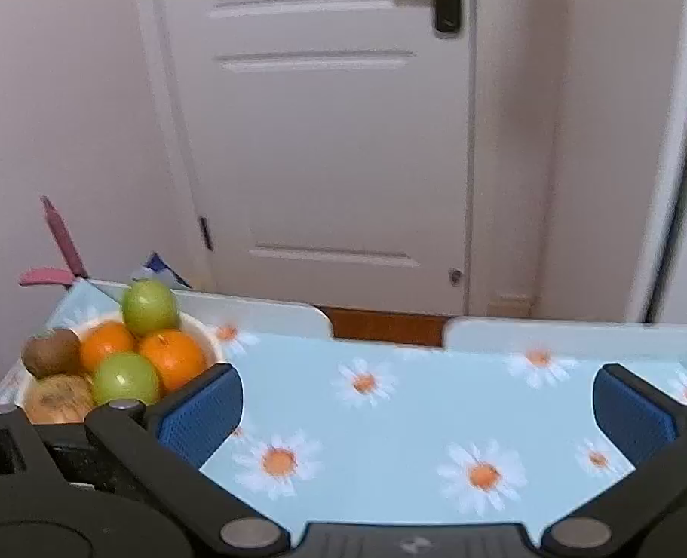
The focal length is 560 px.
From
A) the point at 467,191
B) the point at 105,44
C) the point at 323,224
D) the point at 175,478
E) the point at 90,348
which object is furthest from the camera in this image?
the point at 323,224

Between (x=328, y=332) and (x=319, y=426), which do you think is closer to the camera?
(x=319, y=426)

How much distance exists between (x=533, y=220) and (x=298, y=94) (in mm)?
682

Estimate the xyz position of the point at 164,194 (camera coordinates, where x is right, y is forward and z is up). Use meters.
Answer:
(-0.515, 1.536, 0.233)

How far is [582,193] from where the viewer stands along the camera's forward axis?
83.6 cm

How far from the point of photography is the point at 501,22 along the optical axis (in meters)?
1.104

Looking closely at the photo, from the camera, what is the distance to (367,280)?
5.395 feet

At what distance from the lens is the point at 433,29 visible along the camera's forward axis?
3.787 feet

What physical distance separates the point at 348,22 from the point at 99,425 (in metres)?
1.267

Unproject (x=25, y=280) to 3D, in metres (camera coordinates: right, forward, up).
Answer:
(-0.470, 0.733, -0.011)

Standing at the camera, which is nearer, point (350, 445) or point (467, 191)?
point (350, 445)

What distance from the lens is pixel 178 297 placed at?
0.545 metres

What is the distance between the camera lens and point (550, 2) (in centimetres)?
104.5

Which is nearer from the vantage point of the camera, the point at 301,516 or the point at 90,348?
the point at 301,516

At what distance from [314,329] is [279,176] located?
40.63 inches

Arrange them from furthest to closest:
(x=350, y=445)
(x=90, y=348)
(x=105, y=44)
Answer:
(x=105, y=44)
(x=90, y=348)
(x=350, y=445)

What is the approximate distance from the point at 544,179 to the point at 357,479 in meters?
1.102

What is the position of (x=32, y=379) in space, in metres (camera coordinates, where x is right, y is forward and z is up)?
(-0.296, 0.470, -0.099)

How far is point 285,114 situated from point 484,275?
69.6cm

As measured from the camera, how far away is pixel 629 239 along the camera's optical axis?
0.533 metres

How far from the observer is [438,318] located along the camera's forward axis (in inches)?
65.67

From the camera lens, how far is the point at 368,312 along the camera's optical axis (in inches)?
67.73

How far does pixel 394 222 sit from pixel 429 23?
54.5 centimetres
